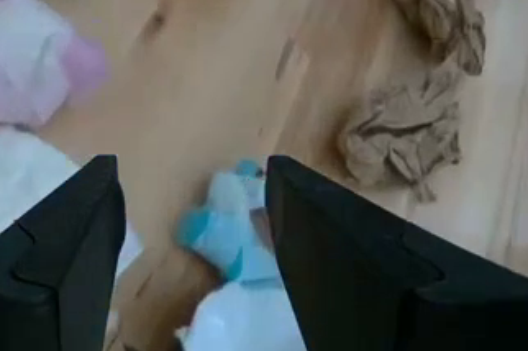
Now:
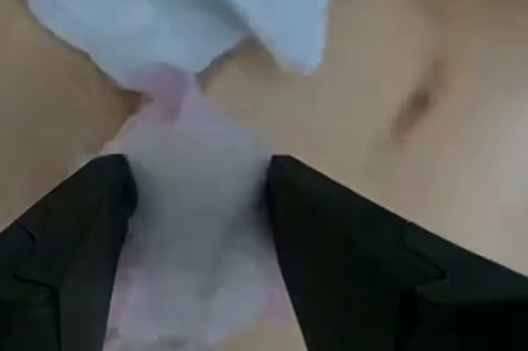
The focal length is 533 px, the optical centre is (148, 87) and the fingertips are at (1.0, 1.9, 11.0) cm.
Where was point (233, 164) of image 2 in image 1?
[49, 32]
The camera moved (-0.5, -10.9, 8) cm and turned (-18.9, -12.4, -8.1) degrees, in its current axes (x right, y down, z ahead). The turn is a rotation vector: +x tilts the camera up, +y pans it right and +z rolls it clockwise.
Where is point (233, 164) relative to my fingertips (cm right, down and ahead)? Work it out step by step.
Match in image 1: (49, 32)
Lens distortion: small
With the camera's turn undone = (49, 32) rotated by (18.9, 12.4, 8.1) degrees = (185, -163)
Shift in y = -163 - 164 = -327 px
Pixels from centre = -163 - 87 = -250 px
Depth = (focal length * move down - pixels from centre * move ahead) / shift = (533 * (-10.9) - (-250) * 8) / (-327) = (-5809.7 - (-2000)) / (-327) = -3809.7 / (-327) = 11.7 cm
Right of the camera = (x - centre x) * depth / focal length = (233 - 148) * 11.7 / 533 = 1.9 cm
Down from the camera = (y - centre y) * depth / focal length = (164 - 87) * 11.7 / 533 = 1.7 cm
From the fingertips = (right, down, depth) - fingertips = (1.9, 1.7, 11.7) - (1.0, 1.9, 11.0) = (0.9, -0.2, 0.7) cm
Between the fingers? maybe
